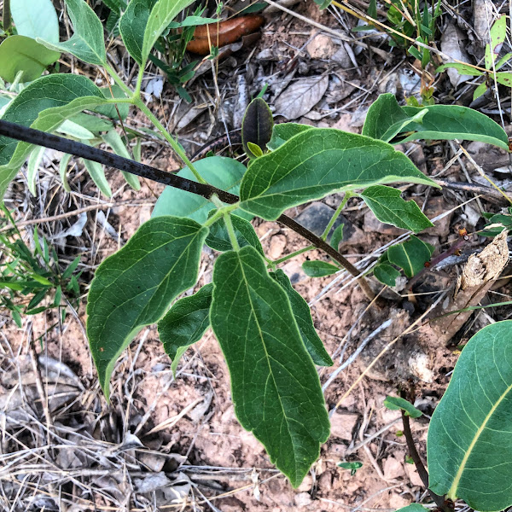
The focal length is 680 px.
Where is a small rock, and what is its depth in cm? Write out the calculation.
Position in the image: (321, 48)
Edge pixels: (307, 49), (334, 45)
Size in pixels = sqrt((334 - 307)**2 + (49 - 45)**2) = 27 px
Actual size ~ 1.8 cm
Distance from the camera = focal length * actual size / size in pixels = 680 * 1.8 / 27 = 45.3 cm
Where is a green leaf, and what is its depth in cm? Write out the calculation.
Position in the image: (268, 363)
Edge pixels: (232, 251), (300, 481)
Size in pixels = sqrt((300 - 232)**2 + (481 - 251)**2) = 240 px
Actual size ~ 9.3 cm
Distance from the camera = focal length * actual size / size in pixels = 680 * 9.3 / 240 = 26.4 cm
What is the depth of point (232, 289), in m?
0.269
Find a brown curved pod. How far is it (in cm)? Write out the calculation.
Position in the image: (223, 33)
Edge pixels: (187, 46), (264, 18)
Size in pixels = sqrt((264 - 187)**2 + (46 - 18)**2) = 82 px
Actual size ~ 5.7 cm
Distance from the camera = focal length * actual size / size in pixels = 680 * 5.7 / 82 = 47.3 cm
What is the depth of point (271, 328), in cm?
26.4
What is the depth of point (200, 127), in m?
0.486
